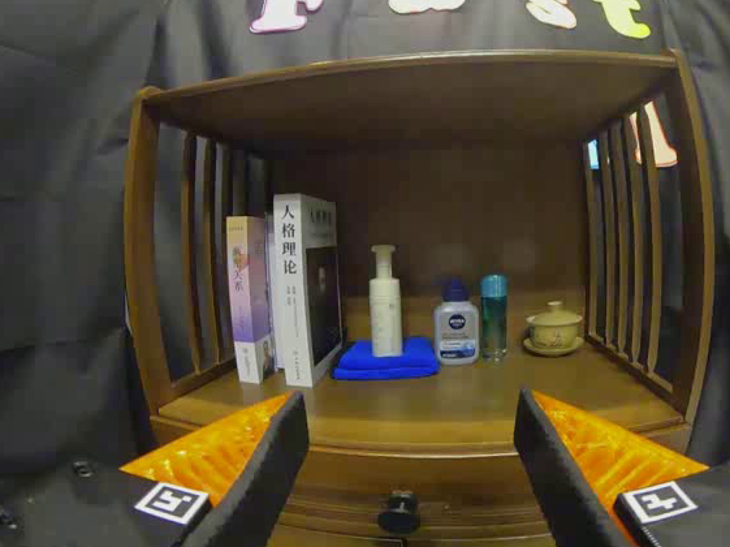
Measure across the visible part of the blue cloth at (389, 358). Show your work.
True size ≈ 12.2 cm
Endpoints: (339, 362), (435, 355)
Size in the image = √((435 - 339)² + (362 - 355)²) = 96 px
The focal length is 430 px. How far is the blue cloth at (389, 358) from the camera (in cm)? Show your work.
Depth = focal length · true size / size in the image = 430 · 12.2 / 96 = 54.6 cm
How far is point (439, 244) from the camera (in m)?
0.670
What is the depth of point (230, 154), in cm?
55.8
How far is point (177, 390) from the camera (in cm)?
38.9
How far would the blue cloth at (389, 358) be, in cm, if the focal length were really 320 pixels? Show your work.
Depth = focal length · true size / size in the image = 320 · 12.2 / 96 = 40.7 cm
